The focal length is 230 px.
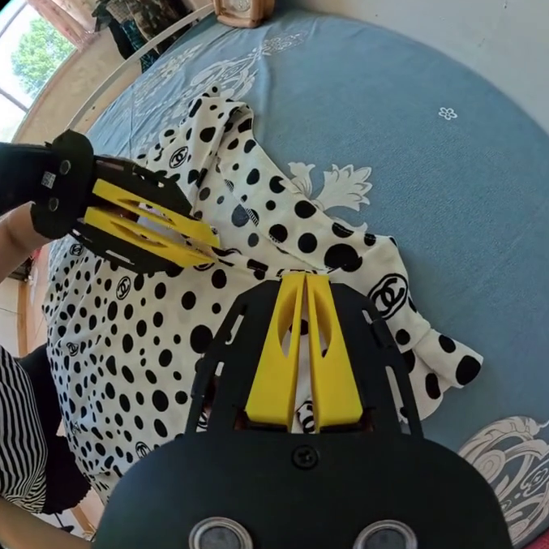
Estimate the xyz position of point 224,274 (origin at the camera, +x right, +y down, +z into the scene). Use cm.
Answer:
(-5.5, 0.0, 24.5)

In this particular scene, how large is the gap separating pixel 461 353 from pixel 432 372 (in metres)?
0.028

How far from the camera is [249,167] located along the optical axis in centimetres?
25.8

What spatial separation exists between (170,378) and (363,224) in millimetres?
274

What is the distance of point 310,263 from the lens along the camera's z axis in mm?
208

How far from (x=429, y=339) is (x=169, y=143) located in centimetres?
44.2

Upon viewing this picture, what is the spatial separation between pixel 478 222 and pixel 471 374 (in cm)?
13.9

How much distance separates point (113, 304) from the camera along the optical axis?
0.315m

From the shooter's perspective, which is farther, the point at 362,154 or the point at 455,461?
the point at 362,154

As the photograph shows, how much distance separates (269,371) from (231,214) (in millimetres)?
219

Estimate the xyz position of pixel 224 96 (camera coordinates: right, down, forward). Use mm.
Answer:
(-102, -322, 338)

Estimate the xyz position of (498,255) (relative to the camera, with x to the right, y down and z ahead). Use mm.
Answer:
(202, -20, 141)

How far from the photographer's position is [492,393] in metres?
0.121

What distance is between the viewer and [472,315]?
14.5cm

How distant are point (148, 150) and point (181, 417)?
0.473m

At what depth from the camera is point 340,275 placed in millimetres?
181

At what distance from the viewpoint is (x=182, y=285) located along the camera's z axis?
0.872 ft

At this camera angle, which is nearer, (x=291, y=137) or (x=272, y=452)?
(x=272, y=452)

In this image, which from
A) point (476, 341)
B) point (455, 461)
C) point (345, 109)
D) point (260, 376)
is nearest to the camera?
point (455, 461)

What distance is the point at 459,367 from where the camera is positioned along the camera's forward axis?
0.409 ft

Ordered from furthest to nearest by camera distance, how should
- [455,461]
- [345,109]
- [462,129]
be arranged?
1. [345,109]
2. [462,129]
3. [455,461]

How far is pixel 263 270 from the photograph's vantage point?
0.223 m
